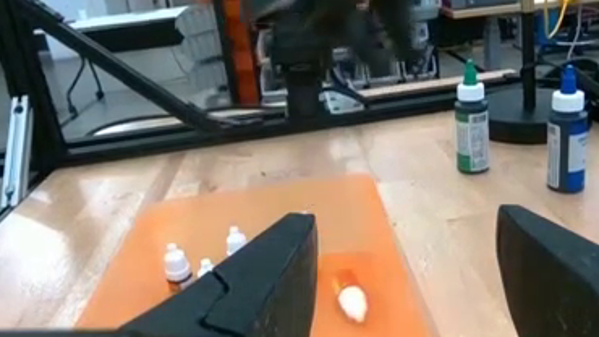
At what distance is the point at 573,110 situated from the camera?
44.5cm

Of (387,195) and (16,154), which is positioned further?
(16,154)

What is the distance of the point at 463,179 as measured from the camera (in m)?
0.542

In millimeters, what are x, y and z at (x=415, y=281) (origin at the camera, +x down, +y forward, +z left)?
(86, 397, -89)

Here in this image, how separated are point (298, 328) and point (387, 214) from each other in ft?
1.382

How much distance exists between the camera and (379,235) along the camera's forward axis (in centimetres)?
46.6

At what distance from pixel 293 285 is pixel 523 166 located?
527 mm

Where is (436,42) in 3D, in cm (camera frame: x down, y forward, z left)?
(-60.1, 240.8, -65.7)

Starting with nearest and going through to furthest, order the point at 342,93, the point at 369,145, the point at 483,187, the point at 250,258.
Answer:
the point at 250,258 < the point at 483,187 < the point at 369,145 < the point at 342,93

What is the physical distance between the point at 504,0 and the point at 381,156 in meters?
1.919

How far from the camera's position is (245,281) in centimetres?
7.2

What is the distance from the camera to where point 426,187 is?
1.775ft

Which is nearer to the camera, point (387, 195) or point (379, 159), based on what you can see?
point (387, 195)

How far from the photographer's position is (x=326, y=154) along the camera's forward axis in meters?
0.672

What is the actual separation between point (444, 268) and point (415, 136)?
304 mm

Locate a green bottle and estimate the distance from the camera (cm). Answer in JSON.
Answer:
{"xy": [468, 133], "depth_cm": 52.8}

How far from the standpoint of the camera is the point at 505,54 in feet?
8.491

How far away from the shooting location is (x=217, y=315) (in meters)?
0.063
